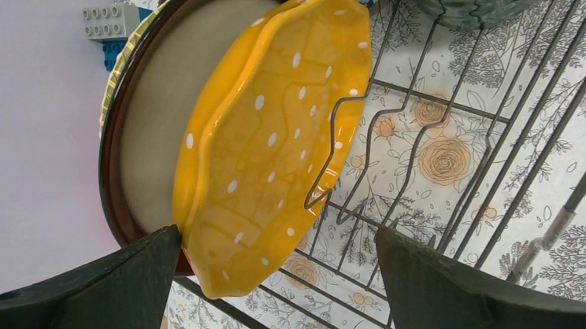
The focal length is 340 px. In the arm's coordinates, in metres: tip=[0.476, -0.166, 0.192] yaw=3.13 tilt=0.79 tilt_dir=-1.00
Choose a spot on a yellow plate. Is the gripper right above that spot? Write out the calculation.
Yellow plate: at (296, 63)
Spot straight below the gripper: (376, 172)
Offset right in the image ~ -0.019 m
Offset up in the image ~ 0.079 m
Image right, in the arm's axes = (cos(yaw), sin(yaw)) = (cos(3.13), sin(3.13)) = (-1.000, 0.012)
Image up, in the arm's axes = (-sin(yaw), cos(yaw)) = (-0.012, -1.000)
Move = offset right * image right + offset up * image up = -0.019 * (-1.000, 0.012) + 0.079 * (-0.012, -1.000) = (0.018, -0.079) m
New position = tip + move = (0.476, -0.166) + (0.018, -0.079) = (0.494, -0.245) m
Distance to move = sqrt(0.018**2 + (-0.079)**2) = 0.081 m
Lined up (within 0.02 m)? 0.081 >= 0.02, so no
